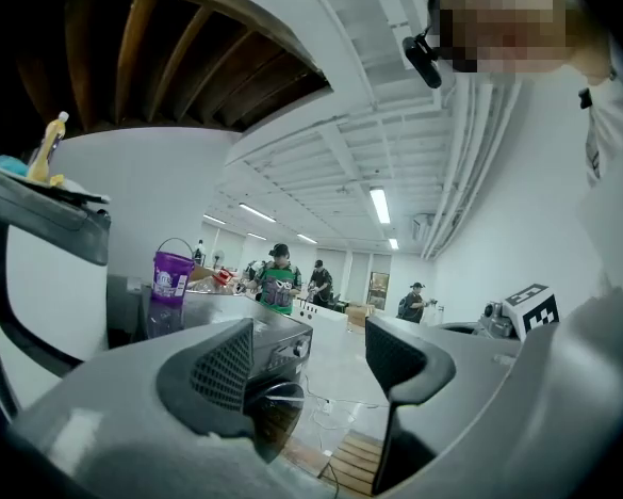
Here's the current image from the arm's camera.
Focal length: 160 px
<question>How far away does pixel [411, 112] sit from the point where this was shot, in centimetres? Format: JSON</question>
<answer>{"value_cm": 82}</answer>
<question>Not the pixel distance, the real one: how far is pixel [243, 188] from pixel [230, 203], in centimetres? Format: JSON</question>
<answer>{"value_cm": 111}</answer>
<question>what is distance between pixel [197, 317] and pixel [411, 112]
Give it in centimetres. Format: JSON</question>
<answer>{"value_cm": 168}</answer>
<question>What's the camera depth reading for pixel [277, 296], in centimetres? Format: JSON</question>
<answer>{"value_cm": 179}</answer>
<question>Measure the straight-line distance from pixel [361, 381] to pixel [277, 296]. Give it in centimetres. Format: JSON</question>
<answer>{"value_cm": 172}</answer>
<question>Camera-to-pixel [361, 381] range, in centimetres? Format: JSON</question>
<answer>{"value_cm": 190}</answer>
